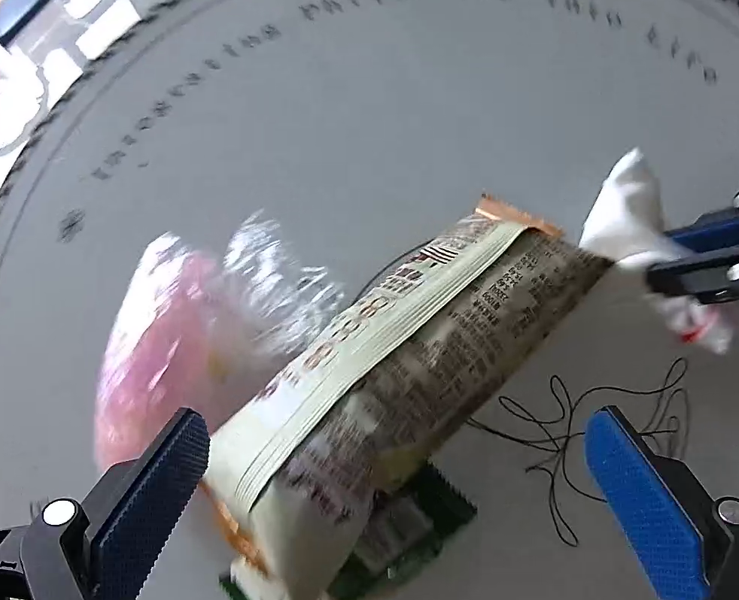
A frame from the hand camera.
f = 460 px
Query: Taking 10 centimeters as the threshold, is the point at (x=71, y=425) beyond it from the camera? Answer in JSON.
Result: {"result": true}
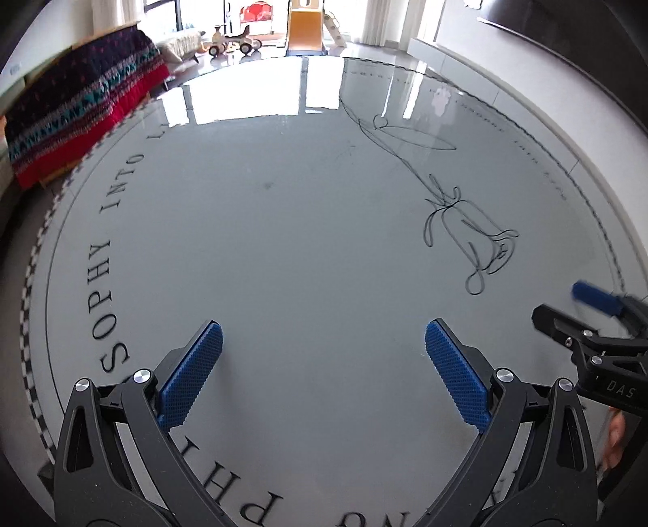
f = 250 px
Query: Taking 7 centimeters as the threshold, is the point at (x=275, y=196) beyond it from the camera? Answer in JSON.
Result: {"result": true}
